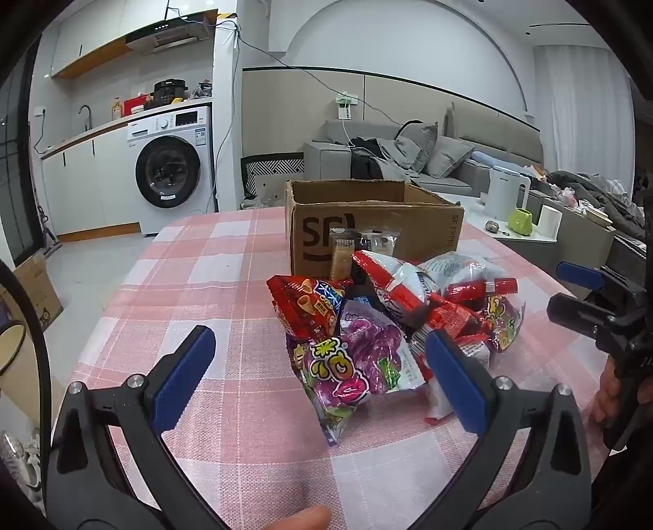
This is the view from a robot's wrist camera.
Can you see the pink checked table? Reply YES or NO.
YES
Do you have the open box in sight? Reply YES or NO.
YES
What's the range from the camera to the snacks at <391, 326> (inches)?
7.0 inches
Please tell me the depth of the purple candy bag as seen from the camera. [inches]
6.1 inches
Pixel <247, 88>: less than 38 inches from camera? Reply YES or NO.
NO
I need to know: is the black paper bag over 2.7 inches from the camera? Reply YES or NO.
This photo doesn't show any black paper bag.
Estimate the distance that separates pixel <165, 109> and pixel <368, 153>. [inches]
55.4 inches
